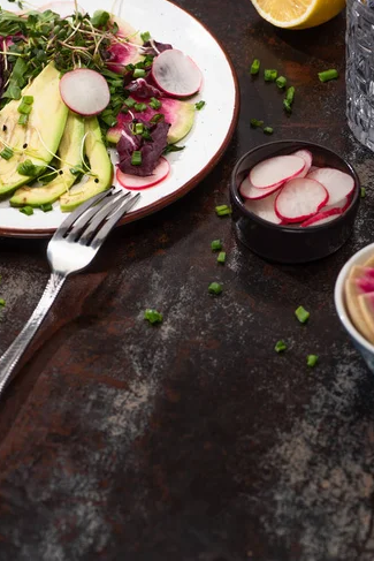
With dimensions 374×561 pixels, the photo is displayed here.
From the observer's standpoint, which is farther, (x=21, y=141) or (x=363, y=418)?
(x=21, y=141)

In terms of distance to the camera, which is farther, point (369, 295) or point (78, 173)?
point (78, 173)

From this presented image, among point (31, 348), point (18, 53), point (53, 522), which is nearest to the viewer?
point (53, 522)

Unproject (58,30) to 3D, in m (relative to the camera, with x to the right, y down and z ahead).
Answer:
(-0.34, -0.67, 2.40)

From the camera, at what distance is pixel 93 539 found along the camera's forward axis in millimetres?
1597

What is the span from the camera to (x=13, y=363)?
1802 mm

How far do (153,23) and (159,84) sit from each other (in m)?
0.34

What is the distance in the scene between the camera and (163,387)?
1821 mm

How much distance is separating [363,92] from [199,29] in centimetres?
55

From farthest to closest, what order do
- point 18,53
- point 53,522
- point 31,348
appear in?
point 18,53 > point 31,348 > point 53,522

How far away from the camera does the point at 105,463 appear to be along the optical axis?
170cm

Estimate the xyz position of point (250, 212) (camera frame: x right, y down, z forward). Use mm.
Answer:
(139, -149, 1973)

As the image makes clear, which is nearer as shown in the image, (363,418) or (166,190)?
(363,418)

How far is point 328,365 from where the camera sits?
1.85 m

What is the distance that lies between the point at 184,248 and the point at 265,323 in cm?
29

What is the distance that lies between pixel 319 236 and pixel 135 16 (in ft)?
3.39

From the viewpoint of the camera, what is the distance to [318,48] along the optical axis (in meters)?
2.61

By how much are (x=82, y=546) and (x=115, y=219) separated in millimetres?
752

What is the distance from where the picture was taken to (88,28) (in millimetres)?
2441

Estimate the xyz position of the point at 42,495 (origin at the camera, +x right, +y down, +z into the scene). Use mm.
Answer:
(-269, 399, 1660)

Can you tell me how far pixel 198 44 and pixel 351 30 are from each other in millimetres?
477

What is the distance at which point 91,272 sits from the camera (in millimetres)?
2058

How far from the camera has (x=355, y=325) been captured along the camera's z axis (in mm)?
1672
